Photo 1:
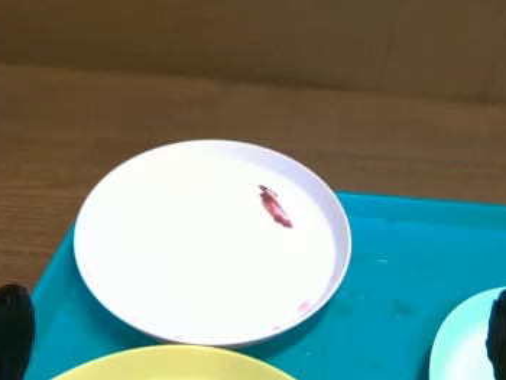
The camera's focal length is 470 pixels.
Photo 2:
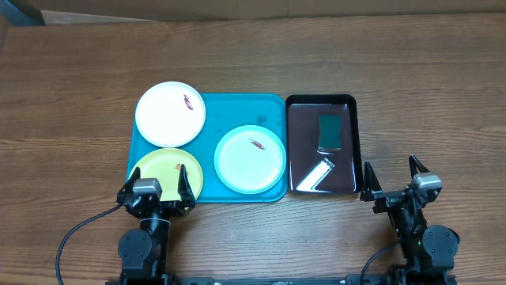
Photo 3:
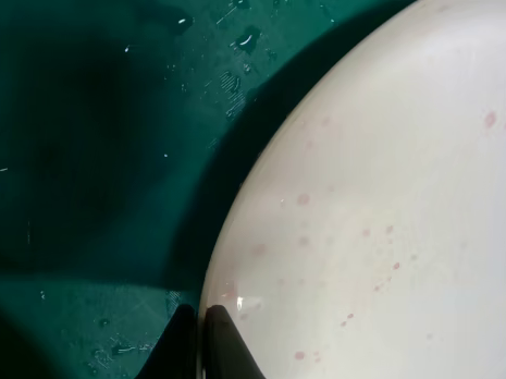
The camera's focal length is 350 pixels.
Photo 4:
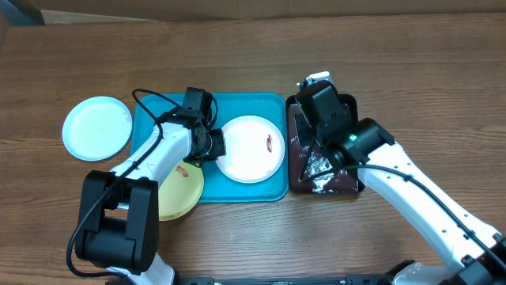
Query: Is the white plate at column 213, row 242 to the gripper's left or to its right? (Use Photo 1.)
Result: left
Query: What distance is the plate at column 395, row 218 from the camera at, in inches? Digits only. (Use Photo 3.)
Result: 4.2
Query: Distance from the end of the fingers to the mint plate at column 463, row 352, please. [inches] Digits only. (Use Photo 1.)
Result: 9.1
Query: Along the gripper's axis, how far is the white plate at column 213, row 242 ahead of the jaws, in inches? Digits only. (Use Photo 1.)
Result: 8.0
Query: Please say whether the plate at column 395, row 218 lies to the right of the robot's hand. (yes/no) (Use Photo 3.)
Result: Yes.
